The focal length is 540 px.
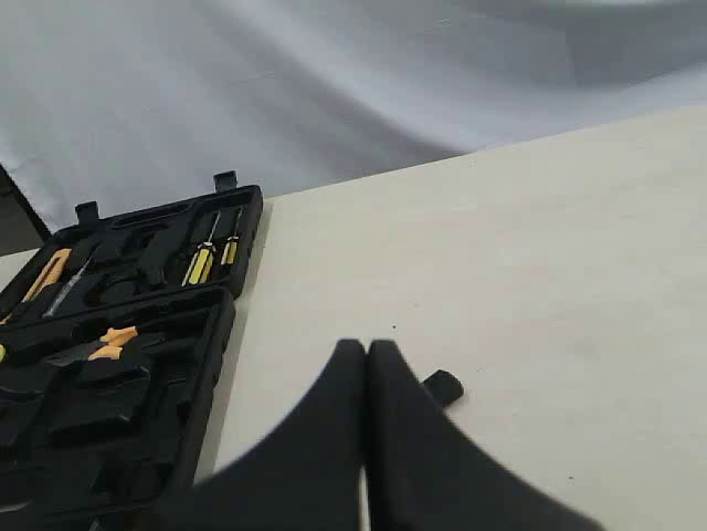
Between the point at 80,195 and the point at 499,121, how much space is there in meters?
0.841

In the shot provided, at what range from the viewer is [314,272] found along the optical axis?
20.48 inches

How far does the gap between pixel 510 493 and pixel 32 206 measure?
4.084 feet

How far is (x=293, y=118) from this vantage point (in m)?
1.017

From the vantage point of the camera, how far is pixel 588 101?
1003 millimetres

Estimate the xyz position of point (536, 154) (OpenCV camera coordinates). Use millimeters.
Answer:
(210, -102, 625)

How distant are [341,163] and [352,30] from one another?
244 mm

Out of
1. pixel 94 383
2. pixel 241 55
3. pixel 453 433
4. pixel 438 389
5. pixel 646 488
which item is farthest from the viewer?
pixel 241 55

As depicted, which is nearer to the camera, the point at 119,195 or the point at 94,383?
the point at 94,383

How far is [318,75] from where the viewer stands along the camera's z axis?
3.177 feet

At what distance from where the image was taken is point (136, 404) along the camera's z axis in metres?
0.379

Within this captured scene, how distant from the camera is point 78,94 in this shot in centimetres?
100.1

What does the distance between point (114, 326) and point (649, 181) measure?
0.510 metres

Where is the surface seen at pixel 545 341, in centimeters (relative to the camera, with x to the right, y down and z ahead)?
(13.3, 6.8, 37.8)

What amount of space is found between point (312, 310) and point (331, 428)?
1.292 feet

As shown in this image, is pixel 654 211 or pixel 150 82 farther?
pixel 150 82

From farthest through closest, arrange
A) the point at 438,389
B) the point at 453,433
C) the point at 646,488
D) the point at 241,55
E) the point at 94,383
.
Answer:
the point at 241,55 → the point at 94,383 → the point at 438,389 → the point at 646,488 → the point at 453,433

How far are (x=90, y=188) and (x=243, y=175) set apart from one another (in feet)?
1.025

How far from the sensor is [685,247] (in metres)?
0.427

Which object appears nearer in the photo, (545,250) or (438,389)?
(438,389)

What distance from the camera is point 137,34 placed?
94.0 cm

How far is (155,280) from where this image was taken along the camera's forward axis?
532 mm

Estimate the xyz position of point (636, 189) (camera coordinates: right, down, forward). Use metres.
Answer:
(0.266, -0.050, 0.514)
